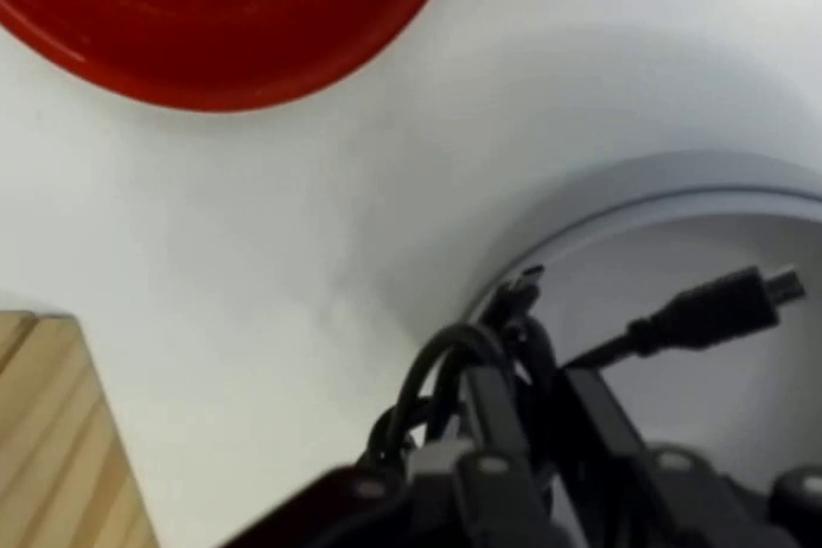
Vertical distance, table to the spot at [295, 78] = 47 millimetres
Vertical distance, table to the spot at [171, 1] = 20 millimetres
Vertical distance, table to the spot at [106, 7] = 33 millimetres
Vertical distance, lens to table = 294 millimetres
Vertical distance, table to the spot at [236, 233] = 0 millimetres
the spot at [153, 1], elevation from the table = 23 millimetres
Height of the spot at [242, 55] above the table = 35 millimetres
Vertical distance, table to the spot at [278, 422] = 0 millimetres
